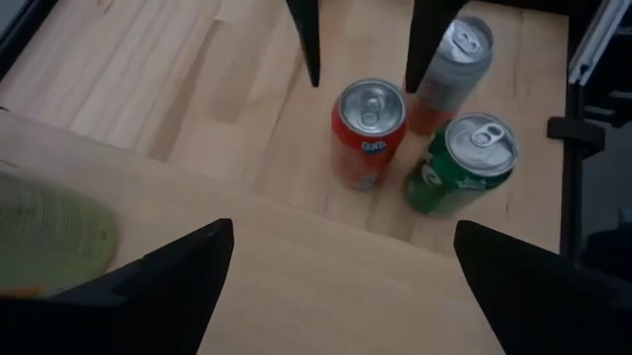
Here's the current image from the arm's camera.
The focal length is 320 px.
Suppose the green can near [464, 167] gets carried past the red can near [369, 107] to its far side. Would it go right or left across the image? left
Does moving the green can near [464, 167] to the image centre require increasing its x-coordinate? no
